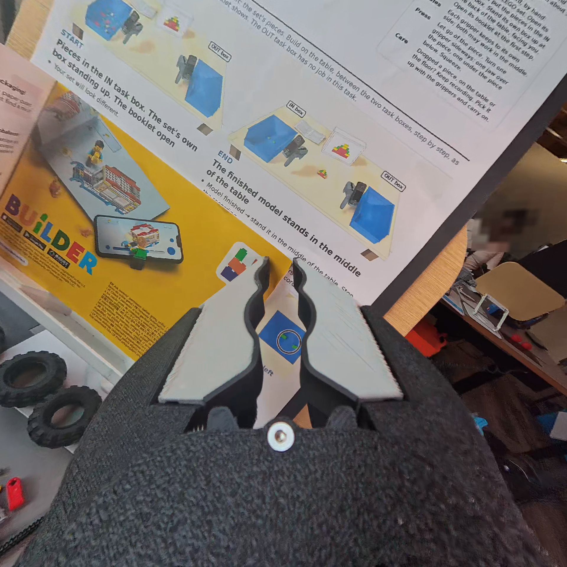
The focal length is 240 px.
how far apart point (502,22) and point (120,281)
[A] 28.3 cm
[B] 19.1 cm
[C] 41.9 cm
=> A
For this image, determine the depth of point (120,281).
[A] 16.6 cm
[B] 9.2 cm
=> A
Which lies at the greater depth: point (349,146) or point (316,379)?
[A] point (349,146)
[B] point (316,379)
=> A
Point (545,459) and point (316,379): distance?
[A] 637.9 cm
[B] 319.0 cm
=> B
Now find how far point (73,305) is from point (349,146).
[A] 8.2 cm
[B] 35.1 cm
[C] 21.6 cm
[D] 13.3 cm
=> C
How much distance separates the camera from point (502,22)?
[A] 7.6 cm
[B] 13.6 cm
=> B
What is the depth value of point (17,433)?
[A] 33.2 cm
[B] 16.2 cm
[C] 23.2 cm
[D] 47.6 cm
=> C
